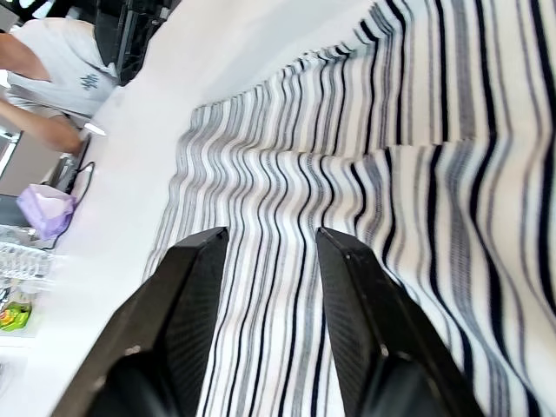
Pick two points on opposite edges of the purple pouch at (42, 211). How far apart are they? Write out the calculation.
Real span ~ 10.6 cm
Edge pixels: (35, 229), (53, 188)
Span in pixels = sqrt((53 - 35)**2 + (229 - 188)**2) = 45 px
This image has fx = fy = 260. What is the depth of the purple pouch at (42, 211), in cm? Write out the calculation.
Distance = focal length * real span / span in pixels = 260 * 10.6 / 45 = 61.2 cm
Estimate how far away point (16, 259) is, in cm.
53.0
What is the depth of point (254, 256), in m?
0.194
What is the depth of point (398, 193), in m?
0.136
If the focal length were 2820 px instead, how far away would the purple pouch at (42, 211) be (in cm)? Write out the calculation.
Distance = focal length * real span / span in pixels = 2820 * 10.6 / 45 = 664.3 cm
